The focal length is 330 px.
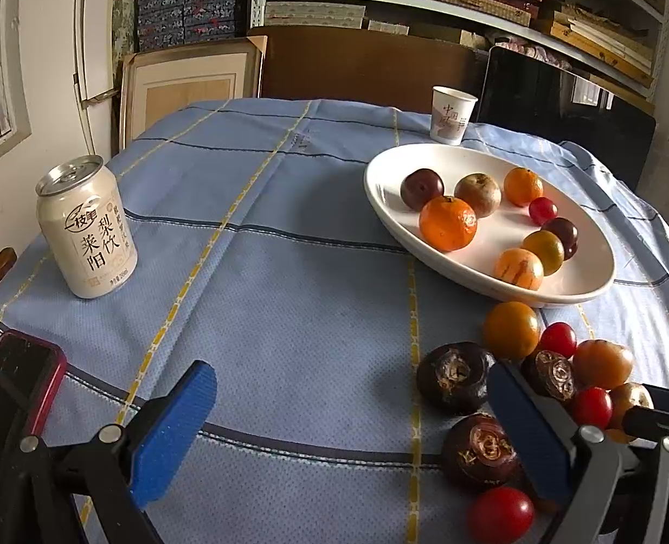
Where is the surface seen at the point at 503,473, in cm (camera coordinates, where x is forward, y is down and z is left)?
(12.2, 9.6, -7.9)

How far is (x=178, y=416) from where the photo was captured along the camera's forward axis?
0.272 ft

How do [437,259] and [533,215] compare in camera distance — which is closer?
[437,259]

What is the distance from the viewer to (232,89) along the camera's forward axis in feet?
3.689

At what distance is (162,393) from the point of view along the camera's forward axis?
0.531 ft

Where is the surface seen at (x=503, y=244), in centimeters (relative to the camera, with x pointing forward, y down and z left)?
(27.8, -2.6, -15.5)

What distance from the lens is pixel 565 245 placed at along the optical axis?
0.243m

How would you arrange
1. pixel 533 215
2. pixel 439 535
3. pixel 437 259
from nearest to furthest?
pixel 439 535
pixel 437 259
pixel 533 215

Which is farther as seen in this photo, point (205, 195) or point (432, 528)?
point (205, 195)

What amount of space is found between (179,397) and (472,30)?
5.159 ft

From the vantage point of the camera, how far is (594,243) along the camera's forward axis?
26.6 cm

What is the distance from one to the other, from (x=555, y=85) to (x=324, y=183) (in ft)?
4.161

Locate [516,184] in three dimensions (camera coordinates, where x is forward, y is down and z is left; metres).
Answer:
(0.321, -0.097, -0.201)

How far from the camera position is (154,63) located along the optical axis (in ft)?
3.459

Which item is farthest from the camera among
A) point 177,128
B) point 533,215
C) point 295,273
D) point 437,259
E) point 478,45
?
point 478,45

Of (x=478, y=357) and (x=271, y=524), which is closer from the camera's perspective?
(x=271, y=524)

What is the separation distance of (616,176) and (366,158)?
1.524 meters

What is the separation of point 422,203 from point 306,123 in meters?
0.295

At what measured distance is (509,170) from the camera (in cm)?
36.4

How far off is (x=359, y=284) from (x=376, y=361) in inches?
2.51

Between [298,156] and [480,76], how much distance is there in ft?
3.739

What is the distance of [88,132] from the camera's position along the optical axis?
1.043 m

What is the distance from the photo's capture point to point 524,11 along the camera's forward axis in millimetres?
875
